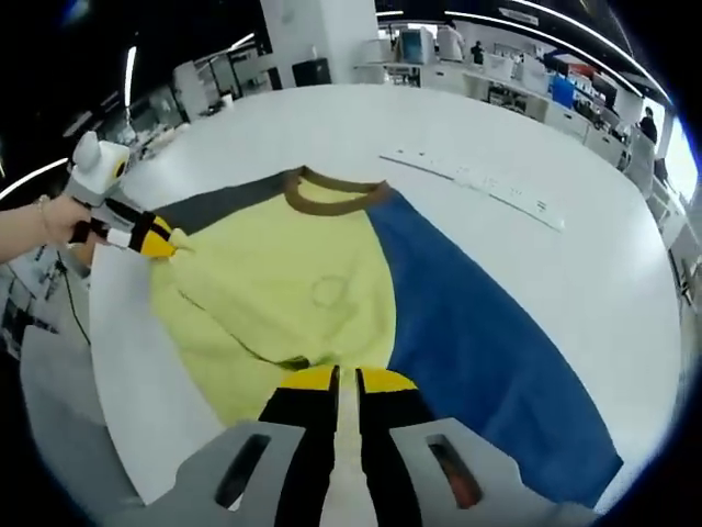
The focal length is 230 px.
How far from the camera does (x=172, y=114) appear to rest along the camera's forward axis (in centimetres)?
362.5

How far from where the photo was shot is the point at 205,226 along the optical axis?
28.3 centimetres

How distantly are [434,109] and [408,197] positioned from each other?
41.5 centimetres

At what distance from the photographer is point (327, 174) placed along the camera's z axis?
31.8 cm

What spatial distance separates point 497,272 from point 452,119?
431mm

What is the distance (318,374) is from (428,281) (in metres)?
0.127

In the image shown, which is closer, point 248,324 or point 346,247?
point 248,324

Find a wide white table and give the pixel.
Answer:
[527,121]

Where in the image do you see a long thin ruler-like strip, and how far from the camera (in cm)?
[472,176], 27.6 cm

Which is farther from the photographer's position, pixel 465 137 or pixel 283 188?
pixel 465 137

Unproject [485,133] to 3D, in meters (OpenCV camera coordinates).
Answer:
(0.293, -0.277, 0.369)

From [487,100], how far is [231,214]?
184.73 inches

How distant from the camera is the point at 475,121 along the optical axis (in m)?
0.413

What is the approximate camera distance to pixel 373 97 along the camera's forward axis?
592 millimetres

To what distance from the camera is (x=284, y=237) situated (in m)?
0.243

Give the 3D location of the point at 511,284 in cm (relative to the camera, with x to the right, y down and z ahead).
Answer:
(15.1, 1.9, 17.4)

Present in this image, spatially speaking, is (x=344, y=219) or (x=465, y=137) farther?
(x=465, y=137)

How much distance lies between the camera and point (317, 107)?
1.918 ft

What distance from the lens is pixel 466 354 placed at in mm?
146
